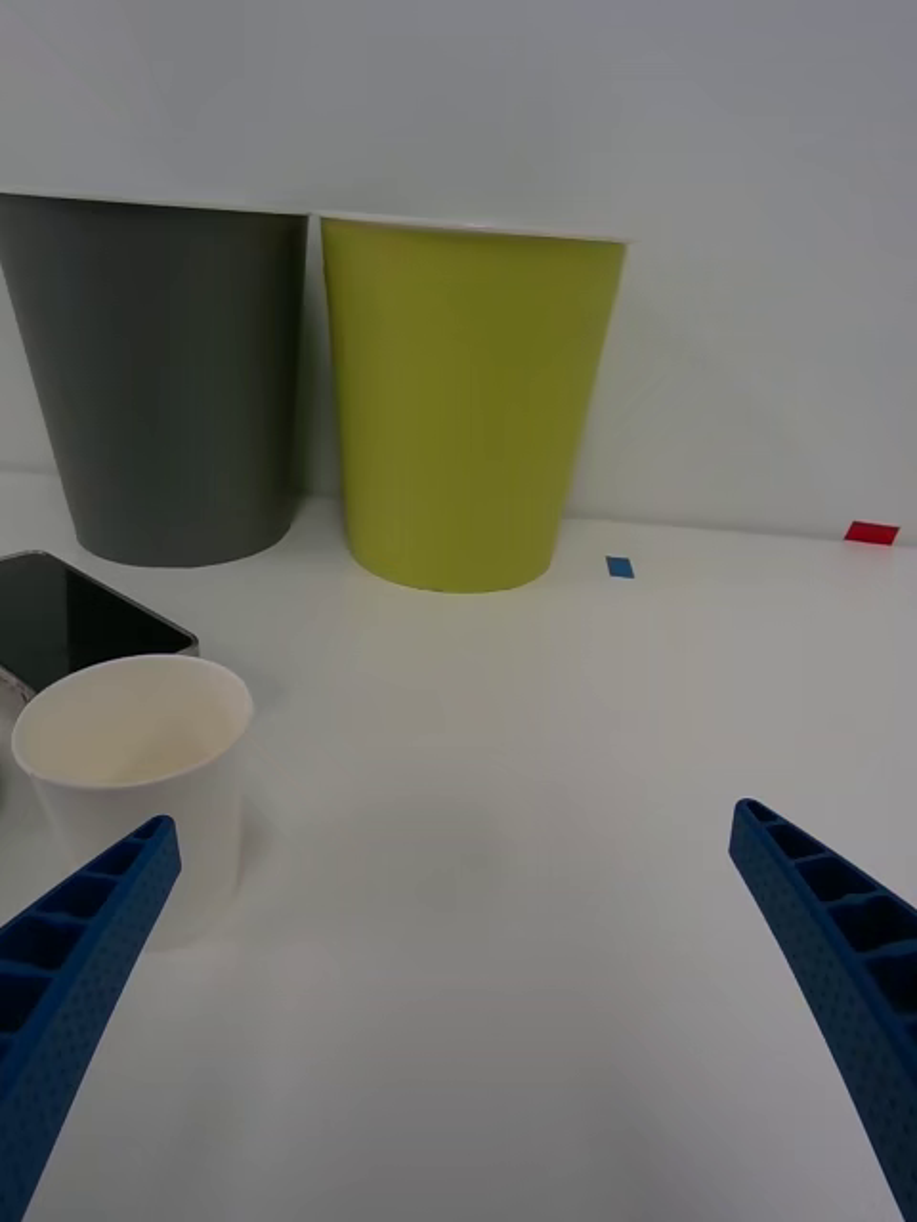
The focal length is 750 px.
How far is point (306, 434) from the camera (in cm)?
63.9
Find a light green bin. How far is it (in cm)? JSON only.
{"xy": [465, 396], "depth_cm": 44.7}
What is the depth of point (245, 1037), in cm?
23.3
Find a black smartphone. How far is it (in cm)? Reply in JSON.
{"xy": [65, 615], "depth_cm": 38.2}
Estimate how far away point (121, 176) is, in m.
0.564
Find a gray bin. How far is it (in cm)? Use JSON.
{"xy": [161, 377], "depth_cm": 45.3}
